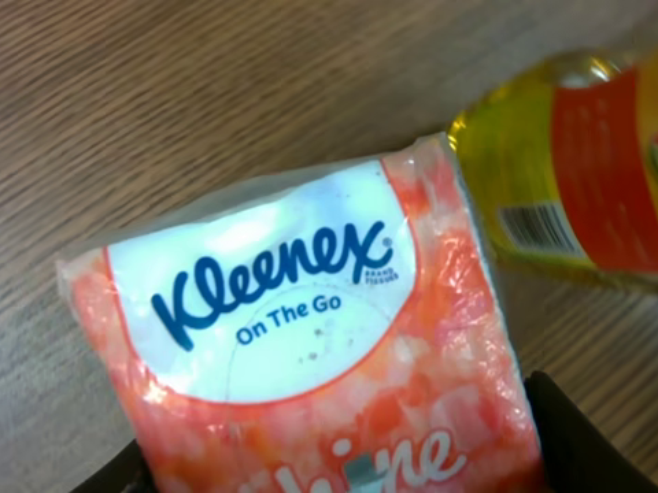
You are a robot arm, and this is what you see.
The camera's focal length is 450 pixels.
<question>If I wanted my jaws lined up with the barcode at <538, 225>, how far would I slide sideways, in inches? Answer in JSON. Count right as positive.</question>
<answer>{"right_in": 1.8}</answer>
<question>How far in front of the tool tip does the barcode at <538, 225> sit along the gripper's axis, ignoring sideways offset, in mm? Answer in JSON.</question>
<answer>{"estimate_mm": 39}</answer>
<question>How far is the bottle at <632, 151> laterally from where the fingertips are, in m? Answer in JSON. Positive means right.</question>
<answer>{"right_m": 0.049}</answer>
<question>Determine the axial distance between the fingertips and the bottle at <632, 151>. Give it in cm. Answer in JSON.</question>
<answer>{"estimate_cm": 1.0}</answer>
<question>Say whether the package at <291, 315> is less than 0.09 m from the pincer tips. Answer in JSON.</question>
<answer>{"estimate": true}</answer>
